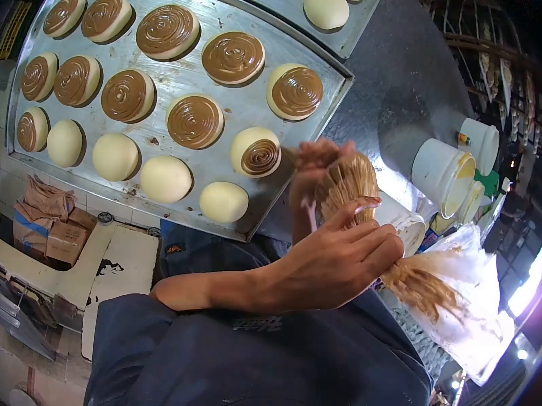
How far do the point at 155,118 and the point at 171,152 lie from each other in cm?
7.4

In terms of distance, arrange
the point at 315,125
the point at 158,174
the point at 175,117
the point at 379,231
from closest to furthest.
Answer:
1. the point at 379,231
2. the point at 175,117
3. the point at 158,174
4. the point at 315,125

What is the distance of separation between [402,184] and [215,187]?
57.4 centimetres

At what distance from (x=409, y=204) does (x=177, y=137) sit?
0.744 metres

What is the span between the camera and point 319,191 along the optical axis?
0.754ft

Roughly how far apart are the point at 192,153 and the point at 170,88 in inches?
5.35

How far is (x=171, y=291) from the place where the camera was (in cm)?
25.8

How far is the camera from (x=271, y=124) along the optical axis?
373 mm

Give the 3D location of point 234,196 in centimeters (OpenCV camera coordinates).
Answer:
(-6.8, -1.1, 38.7)

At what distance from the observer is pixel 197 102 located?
0.938ft

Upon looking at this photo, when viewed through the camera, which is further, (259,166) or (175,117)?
(259,166)

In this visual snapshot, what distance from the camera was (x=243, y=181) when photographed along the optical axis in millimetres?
435

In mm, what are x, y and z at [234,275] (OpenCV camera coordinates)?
(-40, 81, 221)

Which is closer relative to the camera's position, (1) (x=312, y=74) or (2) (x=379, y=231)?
(2) (x=379, y=231)

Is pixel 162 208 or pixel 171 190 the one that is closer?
pixel 171 190

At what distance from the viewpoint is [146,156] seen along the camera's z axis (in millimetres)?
338

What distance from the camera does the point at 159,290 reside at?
0.268 meters

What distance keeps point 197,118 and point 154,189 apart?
155 millimetres

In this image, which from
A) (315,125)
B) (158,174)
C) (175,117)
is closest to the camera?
(175,117)

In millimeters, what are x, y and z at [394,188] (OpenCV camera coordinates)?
(397, -50, 580)

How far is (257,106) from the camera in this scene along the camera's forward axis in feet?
1.155

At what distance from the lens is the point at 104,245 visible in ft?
2.795

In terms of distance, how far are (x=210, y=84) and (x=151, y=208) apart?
277mm
